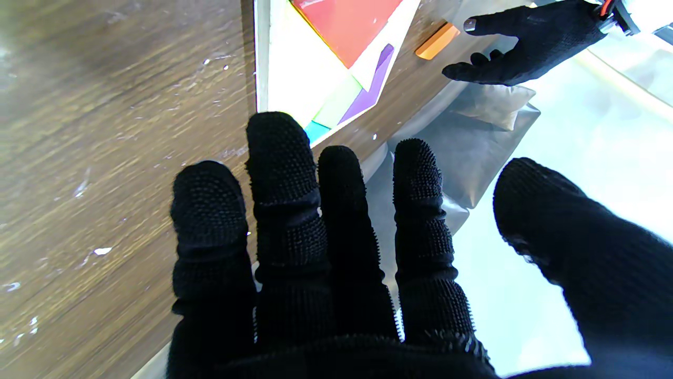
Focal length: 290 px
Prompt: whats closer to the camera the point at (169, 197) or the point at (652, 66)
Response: the point at (169, 197)

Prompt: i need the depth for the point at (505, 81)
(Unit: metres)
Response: 0.342m

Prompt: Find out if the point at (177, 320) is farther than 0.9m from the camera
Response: nope

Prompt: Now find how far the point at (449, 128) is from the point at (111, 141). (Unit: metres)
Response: 0.705m

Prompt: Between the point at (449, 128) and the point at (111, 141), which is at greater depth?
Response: the point at (449, 128)

